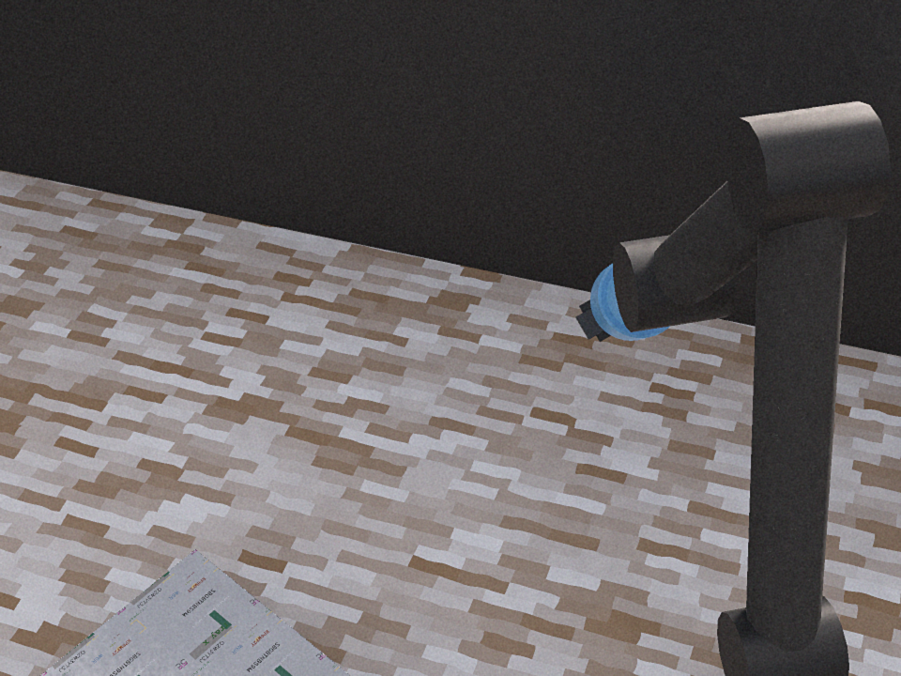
1. Please report the distance between the lens and the spot at x=106, y=625. Measure in centimetres. Number only.
94.9
2. Which is closest to the camera between the spot at x=815, y=640 and the spot at x=142, y=666?
spot at x=815, y=640
3. How far is the spot at x=825, y=631 from me, looking through this camera? Measure in centimetres. Number only.
77.8
4. Check if the spot at x=739, y=14 is closer to camera than the spot at x=457, y=207. Write 1 for yes and 0 for no.
1
